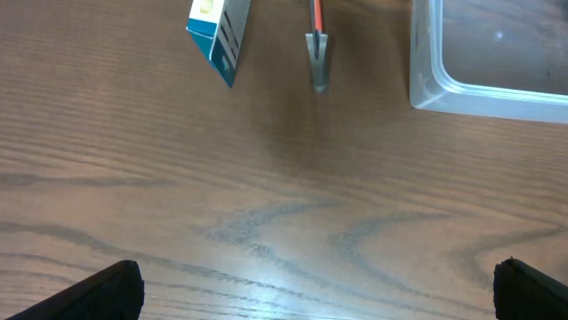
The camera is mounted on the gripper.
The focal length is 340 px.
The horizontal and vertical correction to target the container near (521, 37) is 0.189 m right and 0.032 m up.
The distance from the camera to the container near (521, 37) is 0.329 m.
